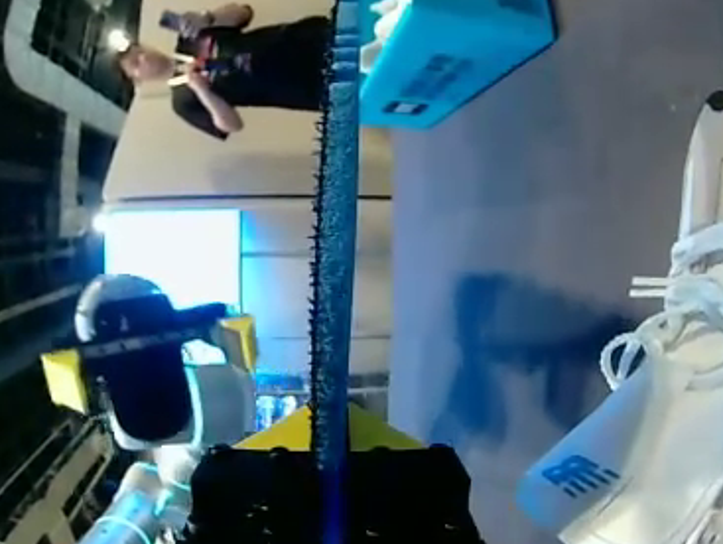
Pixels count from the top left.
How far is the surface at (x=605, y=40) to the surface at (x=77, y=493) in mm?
6647
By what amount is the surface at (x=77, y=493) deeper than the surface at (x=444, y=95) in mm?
3741
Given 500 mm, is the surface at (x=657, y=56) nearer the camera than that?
Yep.
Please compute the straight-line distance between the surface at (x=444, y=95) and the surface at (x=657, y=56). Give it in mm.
309
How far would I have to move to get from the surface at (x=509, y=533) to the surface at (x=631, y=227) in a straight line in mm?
353
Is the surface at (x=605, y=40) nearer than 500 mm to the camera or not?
Yep.
